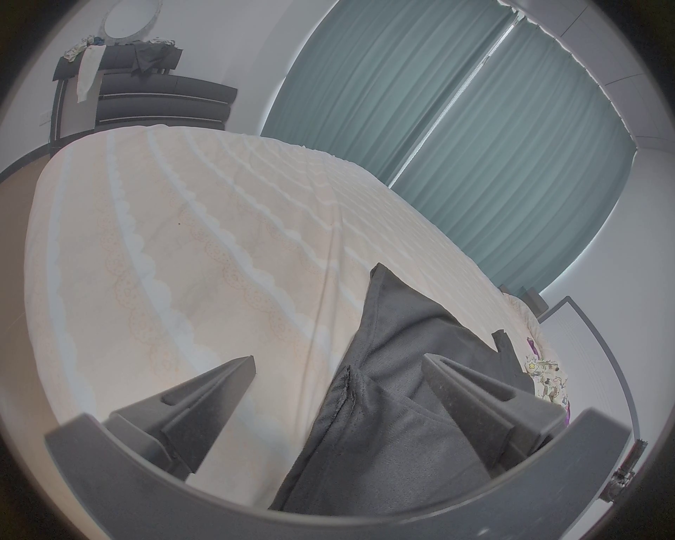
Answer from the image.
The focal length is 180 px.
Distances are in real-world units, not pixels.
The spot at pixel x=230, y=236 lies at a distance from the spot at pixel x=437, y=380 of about 20 cm.
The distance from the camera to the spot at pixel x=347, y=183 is 57 cm.
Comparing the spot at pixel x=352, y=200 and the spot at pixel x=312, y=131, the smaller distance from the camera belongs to the spot at pixel x=352, y=200.
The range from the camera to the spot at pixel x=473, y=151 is 106 cm.
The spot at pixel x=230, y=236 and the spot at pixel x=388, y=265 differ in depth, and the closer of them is the spot at pixel x=230, y=236.
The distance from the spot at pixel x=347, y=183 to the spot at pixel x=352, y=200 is 16 cm.
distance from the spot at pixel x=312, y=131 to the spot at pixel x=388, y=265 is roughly 180 cm
